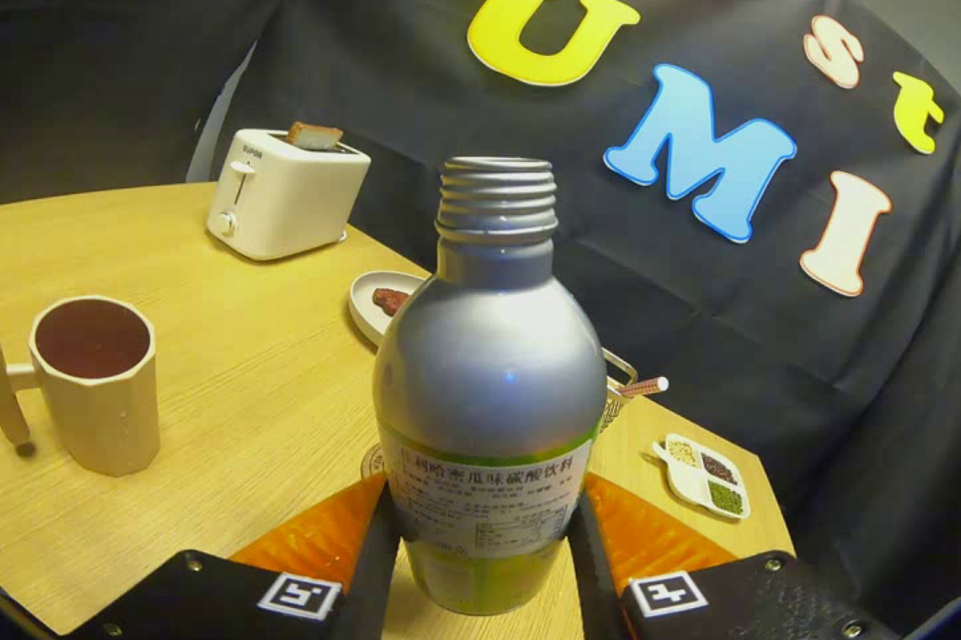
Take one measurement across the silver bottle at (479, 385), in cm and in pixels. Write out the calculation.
Physical size ≈ 5.5 cm
Edge pixels: (375, 401), (605, 366)
Apparent size = √((605 - 375)² + (401 - 366)²) = 233 px
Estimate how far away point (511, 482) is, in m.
0.093
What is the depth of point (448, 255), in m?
0.094
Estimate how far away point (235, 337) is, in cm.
37.0
